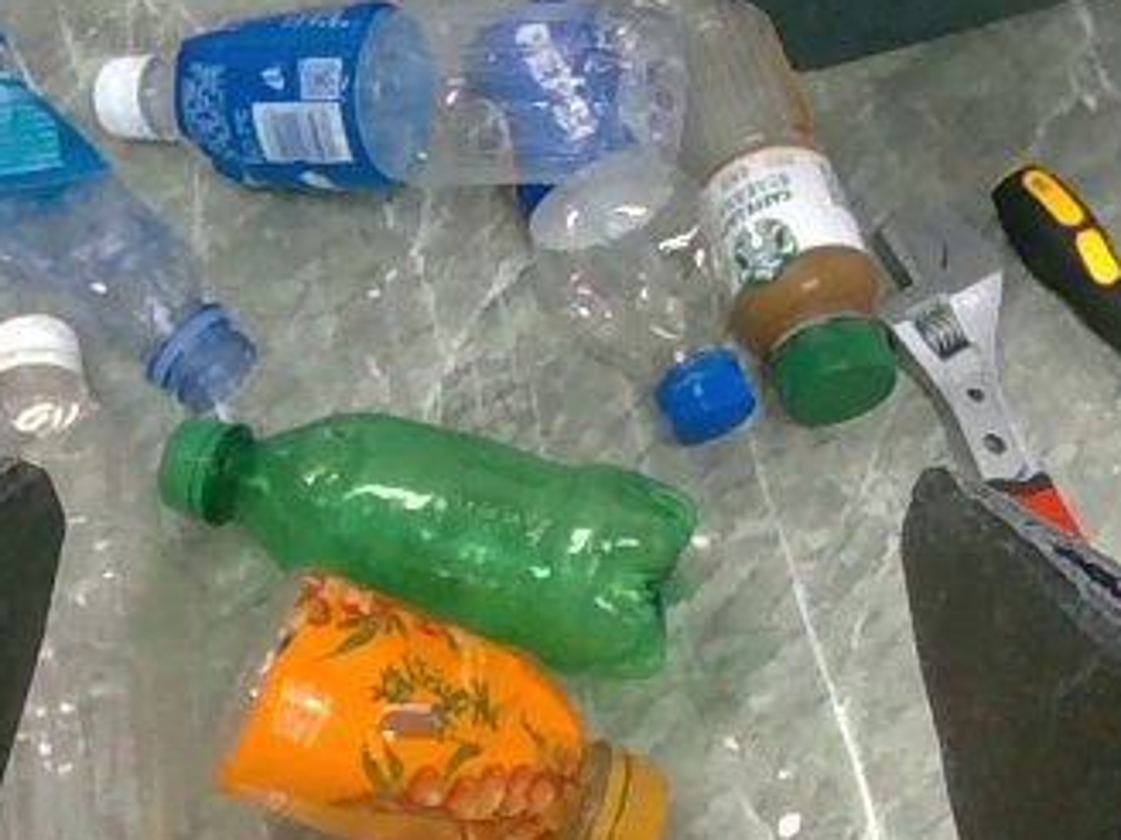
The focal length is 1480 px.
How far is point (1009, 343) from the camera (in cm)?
55.6
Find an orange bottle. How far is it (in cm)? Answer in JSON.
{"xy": [415, 746], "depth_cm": 36.5}
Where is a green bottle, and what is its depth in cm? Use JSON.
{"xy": [524, 548], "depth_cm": 41.2}
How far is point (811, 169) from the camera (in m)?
0.525
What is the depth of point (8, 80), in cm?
51.1
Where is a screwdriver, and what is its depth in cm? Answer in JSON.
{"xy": [1057, 240], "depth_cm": 55.9}
